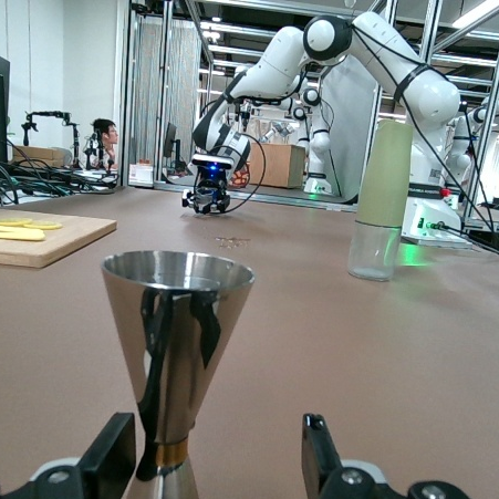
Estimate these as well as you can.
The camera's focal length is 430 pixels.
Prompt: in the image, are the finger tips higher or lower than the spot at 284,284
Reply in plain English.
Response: The finger tips are lower in the image.

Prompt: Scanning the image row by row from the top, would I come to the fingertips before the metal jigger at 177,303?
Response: No.

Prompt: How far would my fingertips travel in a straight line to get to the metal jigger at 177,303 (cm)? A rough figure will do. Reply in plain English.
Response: The straight-line distance between the gripper tips and the metal jigger at 177,303 is 7 centimeters.

